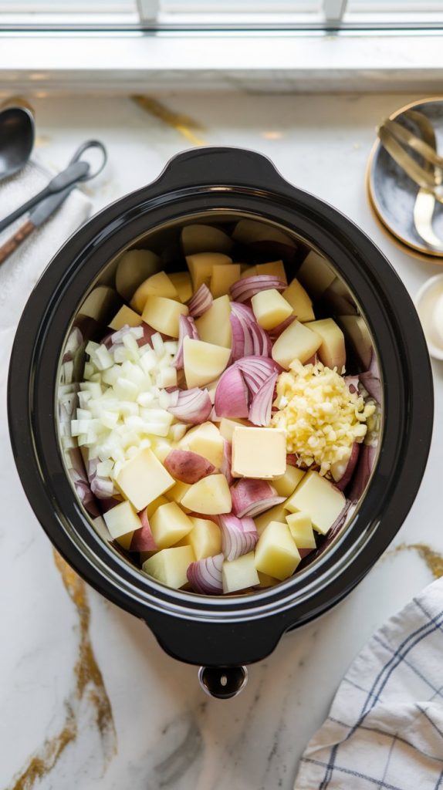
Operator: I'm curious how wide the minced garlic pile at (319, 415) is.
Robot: approx. 60 mm
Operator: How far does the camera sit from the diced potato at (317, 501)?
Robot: approx. 790 mm
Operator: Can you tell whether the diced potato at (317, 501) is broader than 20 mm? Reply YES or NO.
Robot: YES
